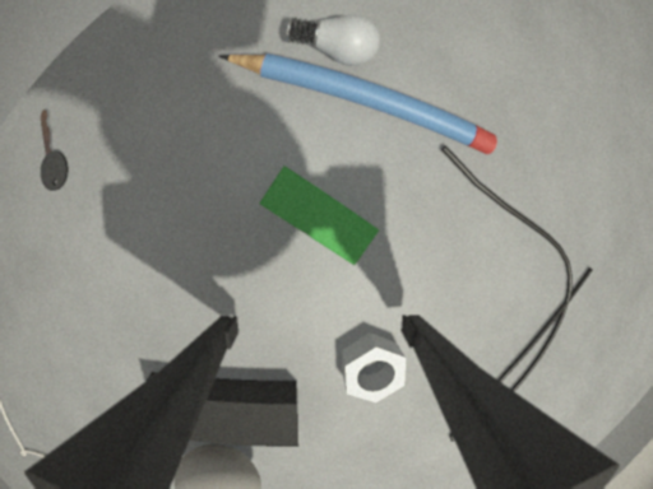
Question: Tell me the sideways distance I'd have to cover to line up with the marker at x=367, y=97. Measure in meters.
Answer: right: 0.022 m

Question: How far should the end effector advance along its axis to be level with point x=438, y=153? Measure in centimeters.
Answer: ~1.7 cm

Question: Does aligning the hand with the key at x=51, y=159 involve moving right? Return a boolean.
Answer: false

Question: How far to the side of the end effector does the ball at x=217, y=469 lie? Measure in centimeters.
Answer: left: 6.0 cm

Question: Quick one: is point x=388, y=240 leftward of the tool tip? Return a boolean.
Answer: false

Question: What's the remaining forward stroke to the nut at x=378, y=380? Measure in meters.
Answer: ~0.007 m

